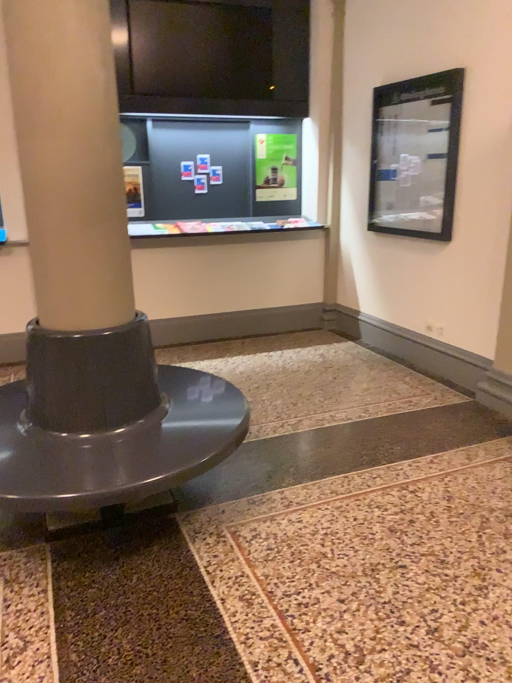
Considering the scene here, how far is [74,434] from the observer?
7.55 feet

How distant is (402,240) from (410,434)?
5.89ft

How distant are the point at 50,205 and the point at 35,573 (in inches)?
55.1

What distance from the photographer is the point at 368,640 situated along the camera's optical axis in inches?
72.1

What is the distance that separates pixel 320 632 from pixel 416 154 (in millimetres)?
3405

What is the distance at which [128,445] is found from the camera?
224 cm

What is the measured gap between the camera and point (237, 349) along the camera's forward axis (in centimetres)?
497

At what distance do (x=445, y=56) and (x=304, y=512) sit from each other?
3130mm

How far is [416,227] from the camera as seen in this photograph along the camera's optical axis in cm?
426

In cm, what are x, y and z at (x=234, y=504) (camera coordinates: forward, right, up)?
(261, -9, -78)

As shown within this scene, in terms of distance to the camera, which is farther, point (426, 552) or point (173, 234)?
point (173, 234)

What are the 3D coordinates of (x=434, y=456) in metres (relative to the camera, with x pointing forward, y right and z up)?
(3.02, 0.96, -0.65)

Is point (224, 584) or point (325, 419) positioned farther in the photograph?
point (325, 419)

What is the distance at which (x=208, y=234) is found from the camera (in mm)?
4949

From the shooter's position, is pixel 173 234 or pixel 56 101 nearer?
pixel 56 101

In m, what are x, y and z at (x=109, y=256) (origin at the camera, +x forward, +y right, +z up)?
(2.31, -0.59, 0.32)

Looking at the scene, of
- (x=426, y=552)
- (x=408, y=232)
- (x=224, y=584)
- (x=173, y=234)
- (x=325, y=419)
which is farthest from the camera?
(x=173, y=234)

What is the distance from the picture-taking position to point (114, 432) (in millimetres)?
2328

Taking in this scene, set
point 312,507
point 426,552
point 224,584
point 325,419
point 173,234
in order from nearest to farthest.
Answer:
point 224,584
point 426,552
point 312,507
point 325,419
point 173,234

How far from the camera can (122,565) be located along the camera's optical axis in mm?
2193

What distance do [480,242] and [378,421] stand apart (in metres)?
1.37

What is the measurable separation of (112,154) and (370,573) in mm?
1891

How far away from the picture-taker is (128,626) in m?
1.90
